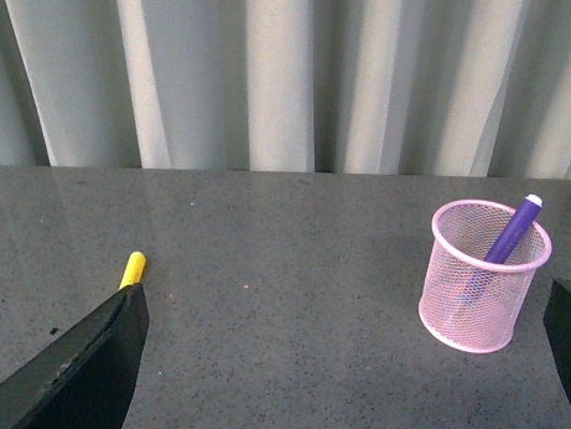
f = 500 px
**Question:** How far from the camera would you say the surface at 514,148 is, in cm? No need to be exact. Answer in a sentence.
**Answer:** The estimated depth of the surface at 514,148 from the camera is 68 cm.

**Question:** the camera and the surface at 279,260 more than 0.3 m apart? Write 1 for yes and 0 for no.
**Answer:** 1

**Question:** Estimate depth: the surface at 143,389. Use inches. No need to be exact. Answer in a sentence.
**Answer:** The surface at 143,389 appears at a camera distance of 15 in.

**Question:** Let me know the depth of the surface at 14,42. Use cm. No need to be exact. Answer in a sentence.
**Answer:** The surface at 14,42 appears at a camera distance of 59 cm.

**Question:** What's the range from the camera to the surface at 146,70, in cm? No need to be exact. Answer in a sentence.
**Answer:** The range from the camera to the surface at 146,70 is 58 cm.

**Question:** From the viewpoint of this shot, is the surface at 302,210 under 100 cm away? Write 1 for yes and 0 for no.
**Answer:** 1

